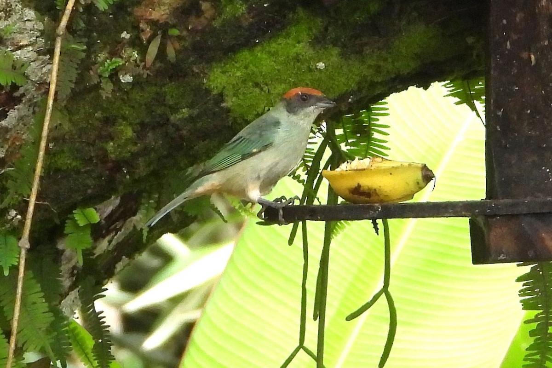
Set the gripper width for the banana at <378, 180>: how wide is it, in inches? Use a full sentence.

The physical width of the banana at <378, 180> comes out to 1 in.

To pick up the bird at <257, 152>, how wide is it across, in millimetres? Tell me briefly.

Edge to edge, the bird at <257, 152> spans 40 mm.

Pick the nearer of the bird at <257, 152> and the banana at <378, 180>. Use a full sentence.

When the bird at <257, 152> and the banana at <378, 180> are compared by distance to the camera, the closer is the banana.

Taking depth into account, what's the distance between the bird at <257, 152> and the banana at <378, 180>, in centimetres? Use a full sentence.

distance from the bird at <257, 152> to the banana at <378, 180> is roughly 13 cm

